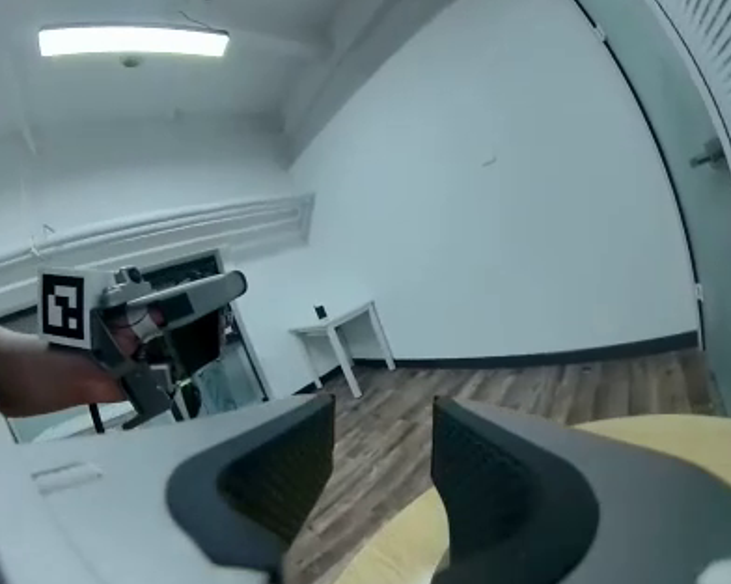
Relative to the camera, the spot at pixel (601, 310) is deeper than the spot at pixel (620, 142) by 36.4 cm.
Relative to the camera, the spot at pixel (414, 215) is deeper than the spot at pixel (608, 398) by 92.9 cm.
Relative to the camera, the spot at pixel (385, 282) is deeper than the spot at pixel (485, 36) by 134.7 cm.
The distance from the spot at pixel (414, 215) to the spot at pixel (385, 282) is 71.5 cm.
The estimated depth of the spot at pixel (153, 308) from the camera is 21.7 cm.
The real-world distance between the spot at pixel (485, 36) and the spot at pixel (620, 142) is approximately 99.1 cm.
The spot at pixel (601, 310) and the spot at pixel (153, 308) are 189.6 cm apart.
